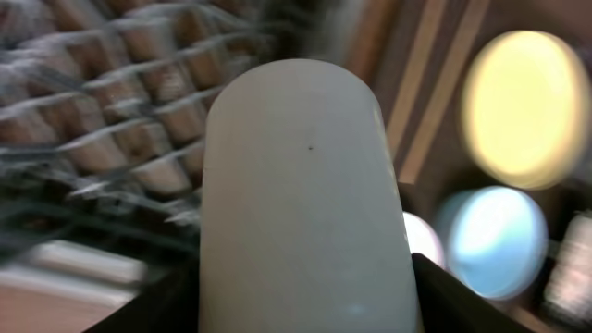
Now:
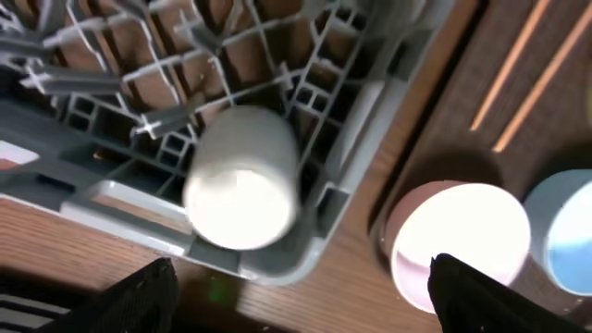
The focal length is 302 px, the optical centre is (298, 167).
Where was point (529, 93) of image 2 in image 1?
[420, 134]
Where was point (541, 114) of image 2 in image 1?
[432, 149]
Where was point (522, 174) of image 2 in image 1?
[429, 197]
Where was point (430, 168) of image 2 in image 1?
hidden
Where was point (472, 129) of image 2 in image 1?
hidden
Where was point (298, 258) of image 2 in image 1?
hidden
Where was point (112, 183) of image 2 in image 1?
[52, 244]
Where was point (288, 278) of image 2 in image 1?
hidden
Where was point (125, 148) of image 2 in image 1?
[65, 212]
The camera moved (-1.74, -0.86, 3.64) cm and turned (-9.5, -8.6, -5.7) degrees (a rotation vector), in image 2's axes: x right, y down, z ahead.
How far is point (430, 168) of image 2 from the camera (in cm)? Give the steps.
Same point in image 1: hidden, so can't triangulate
Depth ≈ 27.6 cm
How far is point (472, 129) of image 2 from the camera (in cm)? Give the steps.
Same point in image 1: hidden, so can't triangulate
Depth ≈ 27.1 cm
